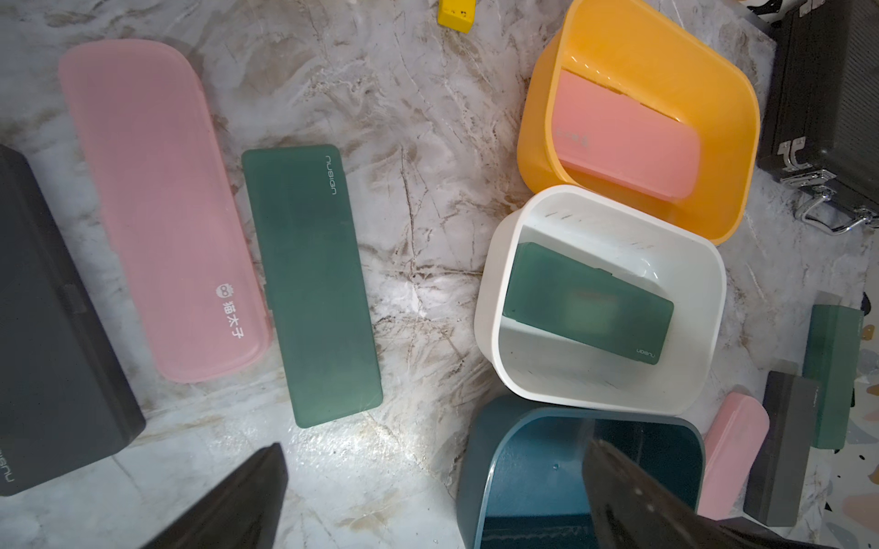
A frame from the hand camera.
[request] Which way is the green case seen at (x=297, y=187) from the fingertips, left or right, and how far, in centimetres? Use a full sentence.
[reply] Laterally, the green case seen at (x=297, y=187) lies away from the gripper tips by 10.0 cm left.
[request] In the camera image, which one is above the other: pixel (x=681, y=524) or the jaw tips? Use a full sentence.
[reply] In the camera image, the jaw tips are above pixel (x=681, y=524).
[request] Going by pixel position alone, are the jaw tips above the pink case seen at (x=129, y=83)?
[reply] No.
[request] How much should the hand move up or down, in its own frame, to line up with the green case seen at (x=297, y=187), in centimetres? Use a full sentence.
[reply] For the arm to point straight at the green case seen at (x=297, y=187), its up/down shift in the gripper's frame is 4.6 cm up.
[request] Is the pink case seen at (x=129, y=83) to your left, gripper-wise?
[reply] Yes
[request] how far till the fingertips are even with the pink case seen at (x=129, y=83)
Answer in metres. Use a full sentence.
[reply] The gripper's remaining advance to be level with the pink case seen at (x=129, y=83) is 0.174 m.
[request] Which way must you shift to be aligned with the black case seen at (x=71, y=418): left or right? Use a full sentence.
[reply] To reach the black case seen at (x=71, y=418), the hand has to go left.
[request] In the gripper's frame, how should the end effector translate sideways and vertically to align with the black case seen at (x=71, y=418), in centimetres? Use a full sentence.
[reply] Aligning the claw with the black case seen at (x=71, y=418) in the gripper's frame takes 22.8 cm left and 6.9 cm down.
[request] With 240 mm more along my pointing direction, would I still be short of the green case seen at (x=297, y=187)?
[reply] No
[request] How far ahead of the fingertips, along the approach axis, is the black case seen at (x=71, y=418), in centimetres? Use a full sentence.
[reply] In the gripper's forward direction, the gap from the tips to the black case seen at (x=71, y=418) measures 7.5 cm.
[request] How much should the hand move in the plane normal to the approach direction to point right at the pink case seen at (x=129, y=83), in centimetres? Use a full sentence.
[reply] To center the pink case seen at (x=129, y=83) on the tool axis, the gripper moves 19.9 cm left and 10.8 cm up.
